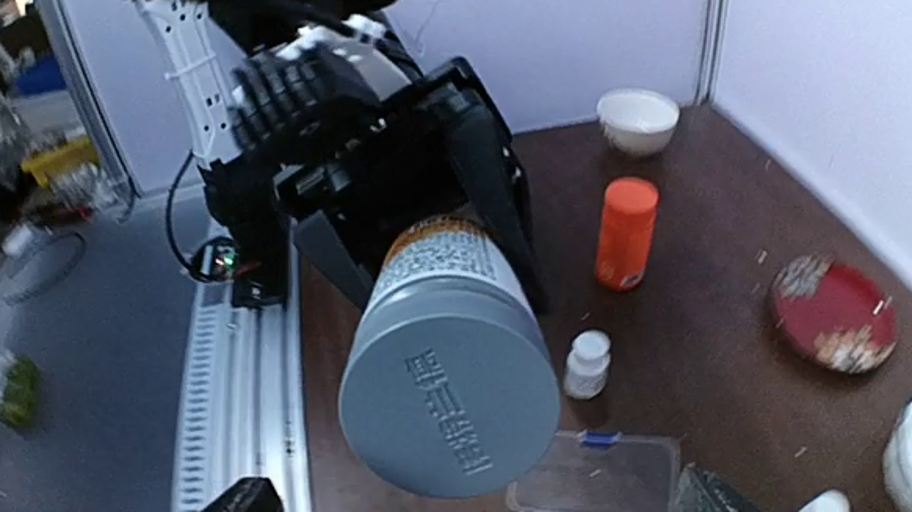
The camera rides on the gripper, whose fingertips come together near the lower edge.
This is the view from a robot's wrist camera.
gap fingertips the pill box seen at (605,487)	34.5 cm.
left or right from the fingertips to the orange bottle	Right.
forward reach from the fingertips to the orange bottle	39.8 cm.
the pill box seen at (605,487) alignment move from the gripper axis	10.7 cm right and 25.7 cm down.
